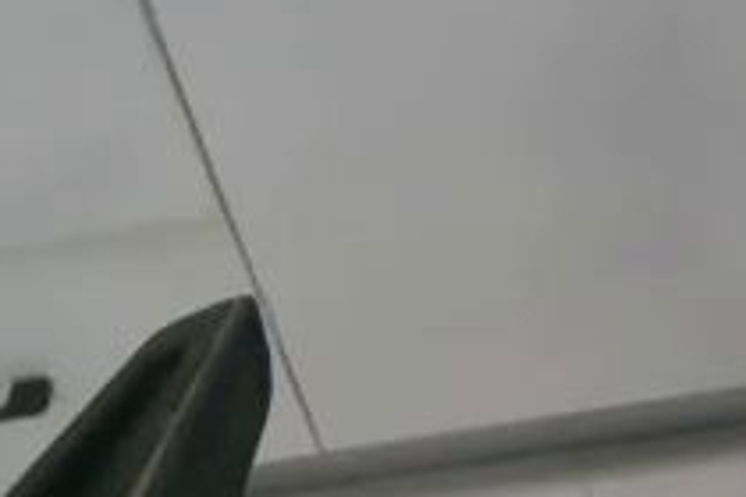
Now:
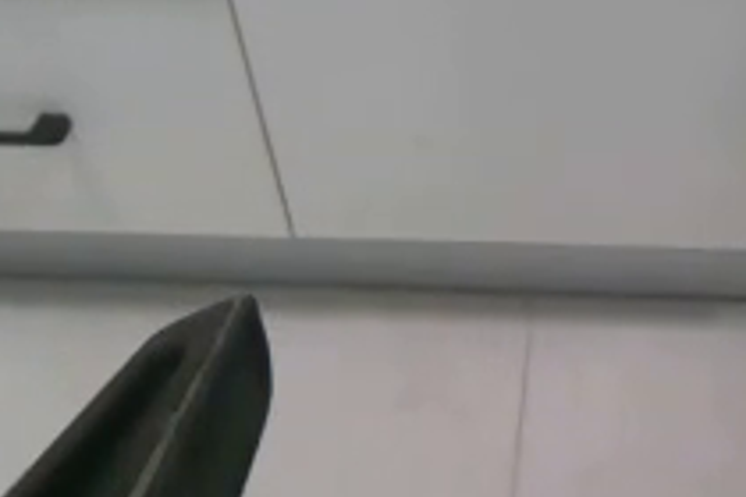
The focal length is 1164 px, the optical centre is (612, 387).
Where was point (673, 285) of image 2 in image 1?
[731, 412]
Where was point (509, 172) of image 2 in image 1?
[564, 345]
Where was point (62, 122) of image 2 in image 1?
[40, 387]
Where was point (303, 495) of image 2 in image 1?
out of view
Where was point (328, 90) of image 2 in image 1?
[354, 300]
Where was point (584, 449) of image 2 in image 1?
out of view
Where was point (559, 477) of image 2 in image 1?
out of view
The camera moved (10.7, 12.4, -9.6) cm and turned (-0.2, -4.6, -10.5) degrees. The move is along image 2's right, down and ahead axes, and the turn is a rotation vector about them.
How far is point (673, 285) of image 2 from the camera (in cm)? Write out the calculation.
In image 1: (731, 412)
Lens distortion: small
Corrected for the turn = (731, 412) rotated by (0.2, 4.6, 10.5) degrees = (820, 438)
Parallax in y = 438 − 285 = 153 px
Pixels from centre = 438 − 387 = 51 px
Depth = (focal length × move down − pixels from centre × move ahead) ÷ parallax = (1164 × 12.4 − 51 × (-9.6)) ÷ 153 = (14433.6 − (-489.6)) ÷ 153 = 14923.2 ÷ 153 = 97.5 cm
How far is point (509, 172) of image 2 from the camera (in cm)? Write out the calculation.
In image 1: (564, 345)
Lens distortion: small
Corrected for the turn = (564, 345) rotated by (0.2, 4.6, 10.5) degrees = (666, 341)
Parallax in y = 341 − 172 = 169 px
Pixels from centre = 341 − 387 = -46 px
Depth = (focal length × move down − pixels from centre × move ahead) ÷ parallax = (1164 × 12.4 − (-46) × (-9.6)) ÷ 169 = (14433.6 − 441.6) ÷ 169 = 13992 ÷ 169 = 82.8 cm
